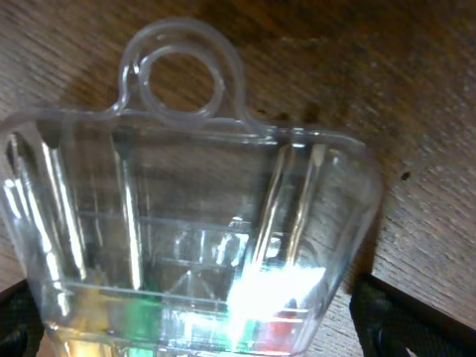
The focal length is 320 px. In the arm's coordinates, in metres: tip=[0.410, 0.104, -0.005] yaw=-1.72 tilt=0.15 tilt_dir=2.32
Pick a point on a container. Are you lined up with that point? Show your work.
Container: at (188, 214)
Going straight down, the gripper lands at: (198, 293)
Error right in the image ≈ -0.003 m
Error up in the image ≈ 0.029 m
Image right, in the arm's axes = (cos(yaw), sin(yaw)) = (cos(-1.72), sin(-1.72)) = (-0.149, -0.989)
Image up, in the arm's axes = (-sin(yaw), cos(yaw)) = (0.989, -0.149)
Move = error right × image right + error up × image up = -0.003 × (-0.149, -0.989) + 0.029 × (0.989, -0.149) = (0.029, -0.001) m
Goal = tip + move = (0.410, 0.104) + (0.029, -0.001) = (0.439, 0.103) m
Length of the move = √(0.029² + (-0.001)²) = 0.029 m
Lined up (within 0.02 m)? 0.029 ≥ 0.02, so no
